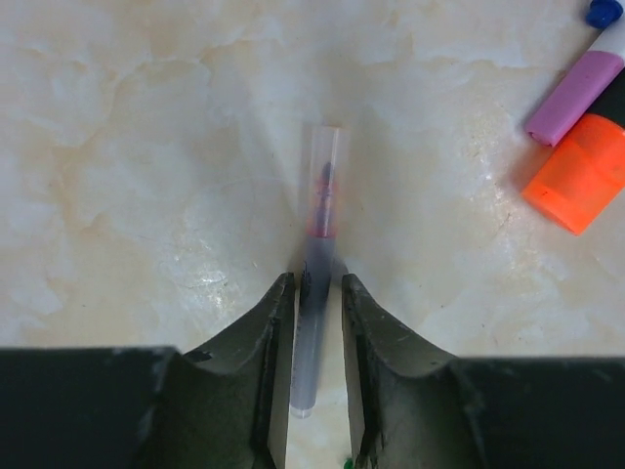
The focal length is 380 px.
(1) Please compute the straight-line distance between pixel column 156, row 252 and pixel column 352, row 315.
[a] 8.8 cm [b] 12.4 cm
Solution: a
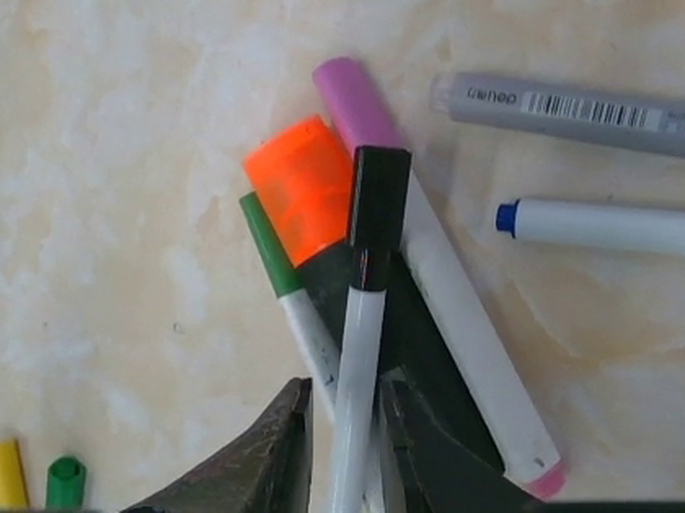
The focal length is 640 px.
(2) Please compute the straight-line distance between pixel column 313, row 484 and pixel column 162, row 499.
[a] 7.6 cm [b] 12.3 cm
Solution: b
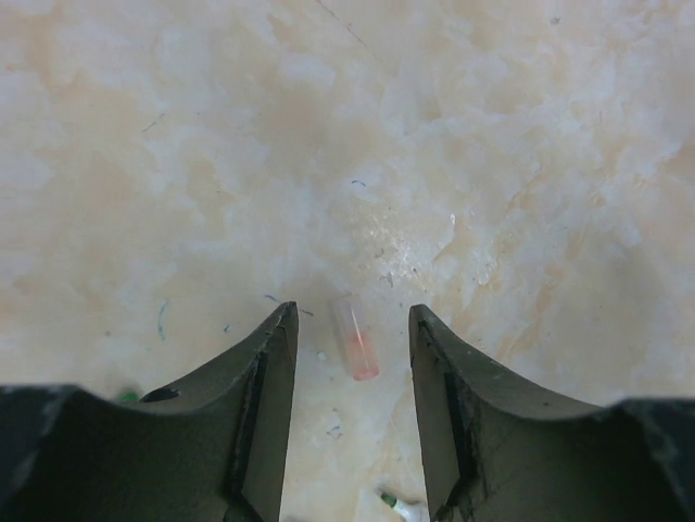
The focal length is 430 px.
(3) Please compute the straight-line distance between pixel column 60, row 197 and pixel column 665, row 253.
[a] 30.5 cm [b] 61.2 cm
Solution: a
